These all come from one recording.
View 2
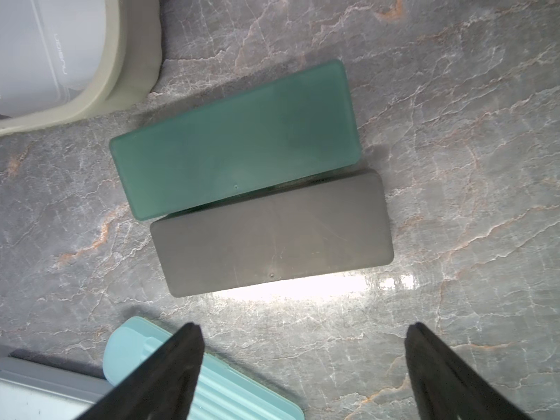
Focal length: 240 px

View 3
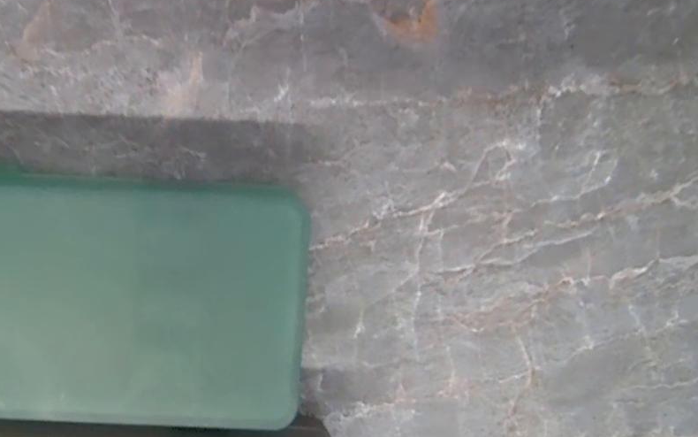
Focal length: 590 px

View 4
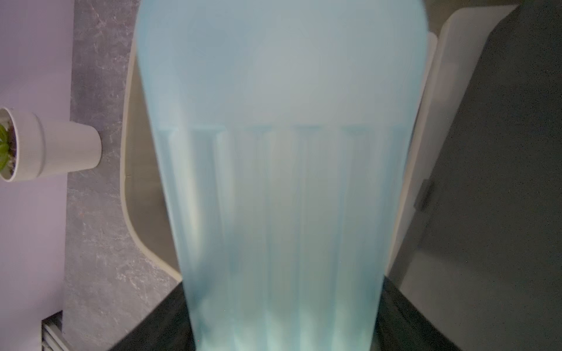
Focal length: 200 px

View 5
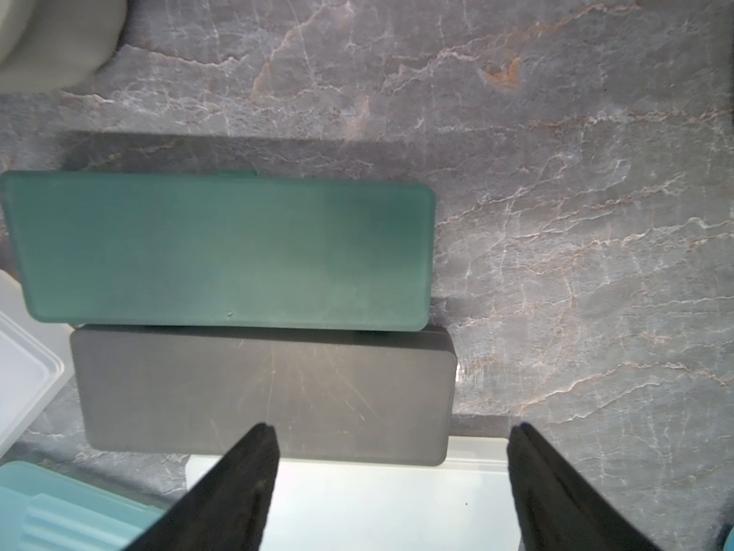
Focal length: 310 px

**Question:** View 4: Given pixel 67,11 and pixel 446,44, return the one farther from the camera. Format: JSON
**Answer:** {"value": "pixel 67,11"}

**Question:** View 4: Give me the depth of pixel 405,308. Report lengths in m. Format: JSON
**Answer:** {"value_m": 0.068}

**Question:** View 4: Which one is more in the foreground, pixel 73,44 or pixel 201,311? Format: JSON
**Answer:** {"value": "pixel 201,311"}

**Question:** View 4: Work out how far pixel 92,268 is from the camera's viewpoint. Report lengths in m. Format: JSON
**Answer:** {"value_m": 0.350}

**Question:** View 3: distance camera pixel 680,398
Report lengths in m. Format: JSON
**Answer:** {"value_m": 0.247}

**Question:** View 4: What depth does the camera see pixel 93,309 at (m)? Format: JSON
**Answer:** {"value_m": 0.359}

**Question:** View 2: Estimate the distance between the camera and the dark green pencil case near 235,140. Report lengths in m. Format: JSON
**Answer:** {"value_m": 0.176}

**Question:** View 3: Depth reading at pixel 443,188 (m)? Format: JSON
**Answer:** {"value_m": 0.211}

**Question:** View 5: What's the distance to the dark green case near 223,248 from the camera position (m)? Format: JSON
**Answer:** {"value_m": 0.144}

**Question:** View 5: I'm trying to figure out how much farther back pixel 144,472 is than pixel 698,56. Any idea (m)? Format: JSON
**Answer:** {"value_m": 0.074}

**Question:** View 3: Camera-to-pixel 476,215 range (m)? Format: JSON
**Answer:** {"value_m": 0.216}

